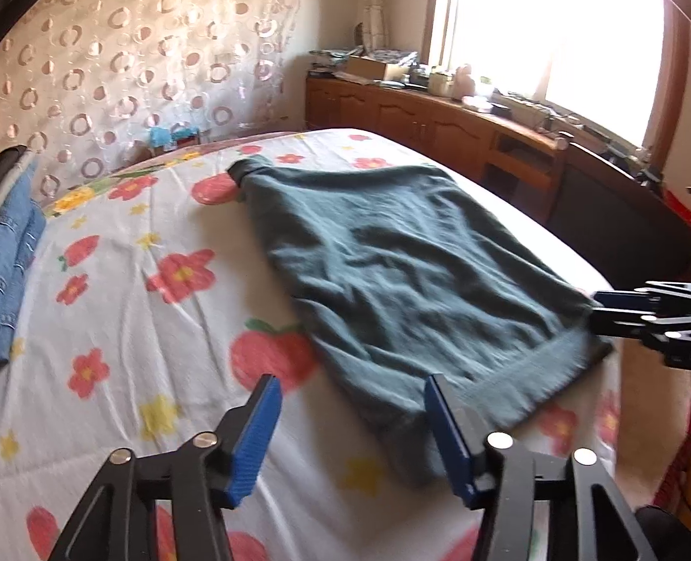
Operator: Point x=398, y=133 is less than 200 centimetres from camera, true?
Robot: Yes
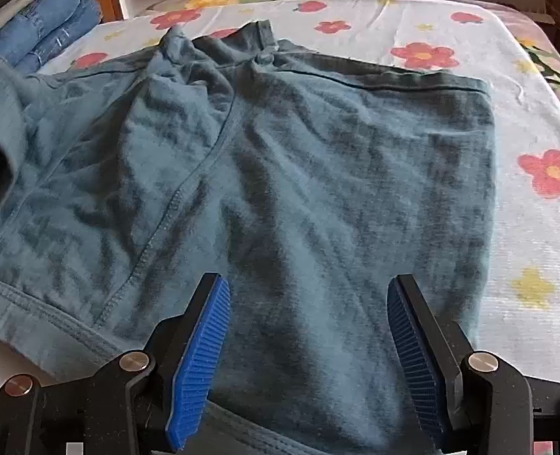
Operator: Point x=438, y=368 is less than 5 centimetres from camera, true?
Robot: No
